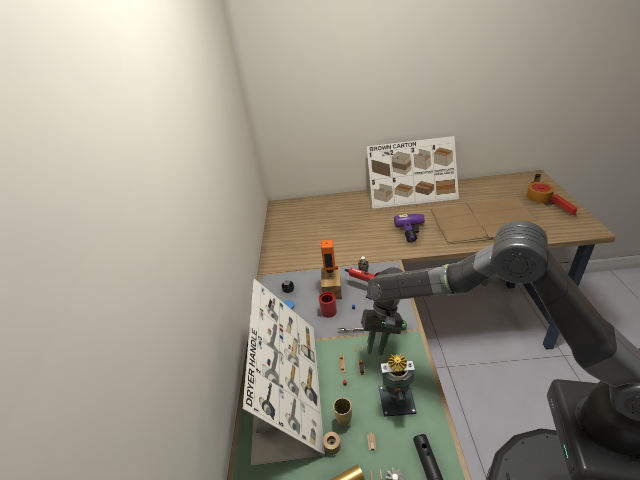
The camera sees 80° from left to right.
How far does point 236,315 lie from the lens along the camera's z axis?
4.030 ft

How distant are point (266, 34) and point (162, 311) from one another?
1.321 meters

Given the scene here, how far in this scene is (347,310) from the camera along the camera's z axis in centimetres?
137.4

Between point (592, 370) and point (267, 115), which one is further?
point (267, 115)

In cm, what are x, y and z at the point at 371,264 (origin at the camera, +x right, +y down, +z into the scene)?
(20.9, 10.0, 155.9)

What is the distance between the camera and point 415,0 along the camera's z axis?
154.2cm

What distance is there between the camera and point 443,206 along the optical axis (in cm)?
183.7

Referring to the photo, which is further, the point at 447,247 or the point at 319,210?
the point at 319,210

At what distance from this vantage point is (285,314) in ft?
3.957

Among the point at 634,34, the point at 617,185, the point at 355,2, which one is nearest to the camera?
the point at 355,2

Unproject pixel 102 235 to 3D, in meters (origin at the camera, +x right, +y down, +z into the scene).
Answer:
(-0.321, -0.007, 0.566)

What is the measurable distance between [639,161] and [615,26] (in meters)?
0.752

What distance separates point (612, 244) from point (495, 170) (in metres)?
1.000

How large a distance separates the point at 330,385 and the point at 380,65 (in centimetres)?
133.7

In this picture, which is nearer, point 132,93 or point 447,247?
point 132,93

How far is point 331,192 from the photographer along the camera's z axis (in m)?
2.053

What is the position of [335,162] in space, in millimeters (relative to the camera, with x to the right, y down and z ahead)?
(79, -394, 1951)

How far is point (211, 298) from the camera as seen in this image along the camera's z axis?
3.313 ft

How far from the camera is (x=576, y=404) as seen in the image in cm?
101.8

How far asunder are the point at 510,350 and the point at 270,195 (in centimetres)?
153.4

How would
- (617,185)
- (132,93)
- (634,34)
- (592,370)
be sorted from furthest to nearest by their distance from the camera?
(617,185) → (634,34) → (592,370) → (132,93)

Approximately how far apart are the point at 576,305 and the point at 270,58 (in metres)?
1.463

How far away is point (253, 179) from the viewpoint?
1748mm
